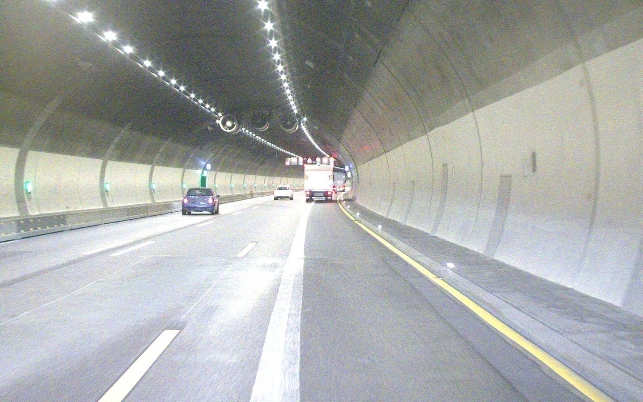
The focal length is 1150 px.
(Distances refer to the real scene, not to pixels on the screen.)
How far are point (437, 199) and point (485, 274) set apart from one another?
683 inches

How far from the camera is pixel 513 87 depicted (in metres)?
20.8

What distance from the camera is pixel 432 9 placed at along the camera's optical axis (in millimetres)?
23554

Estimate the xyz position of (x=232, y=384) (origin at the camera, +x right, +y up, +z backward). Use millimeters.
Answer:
(-662, -1420, -8763)

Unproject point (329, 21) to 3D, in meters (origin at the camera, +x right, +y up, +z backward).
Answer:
(0.31, 5.60, -36.87)

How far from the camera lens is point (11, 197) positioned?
1904 inches

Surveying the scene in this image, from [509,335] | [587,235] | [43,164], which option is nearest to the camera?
[509,335]

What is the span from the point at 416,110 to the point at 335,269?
58.6ft

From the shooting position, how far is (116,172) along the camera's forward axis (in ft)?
237

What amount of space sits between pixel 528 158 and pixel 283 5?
1783 centimetres

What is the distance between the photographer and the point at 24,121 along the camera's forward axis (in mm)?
47643

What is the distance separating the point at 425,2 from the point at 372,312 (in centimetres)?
1114

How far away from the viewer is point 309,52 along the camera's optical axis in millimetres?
48919

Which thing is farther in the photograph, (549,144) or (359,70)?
(359,70)

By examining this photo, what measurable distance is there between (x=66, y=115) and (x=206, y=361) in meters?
45.3

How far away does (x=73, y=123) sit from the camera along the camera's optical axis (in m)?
55.9

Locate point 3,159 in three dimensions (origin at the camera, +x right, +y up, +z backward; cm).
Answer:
(-1296, 152, -4712)

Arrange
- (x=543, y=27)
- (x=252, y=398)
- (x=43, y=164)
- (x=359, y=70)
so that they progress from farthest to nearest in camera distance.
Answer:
(x=43, y=164)
(x=359, y=70)
(x=543, y=27)
(x=252, y=398)

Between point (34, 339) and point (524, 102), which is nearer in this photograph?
point (34, 339)

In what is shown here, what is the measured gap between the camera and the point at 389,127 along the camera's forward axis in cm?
5108

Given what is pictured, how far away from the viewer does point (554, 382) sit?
9000 millimetres

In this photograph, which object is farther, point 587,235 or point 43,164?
point 43,164

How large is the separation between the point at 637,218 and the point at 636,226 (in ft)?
0.31
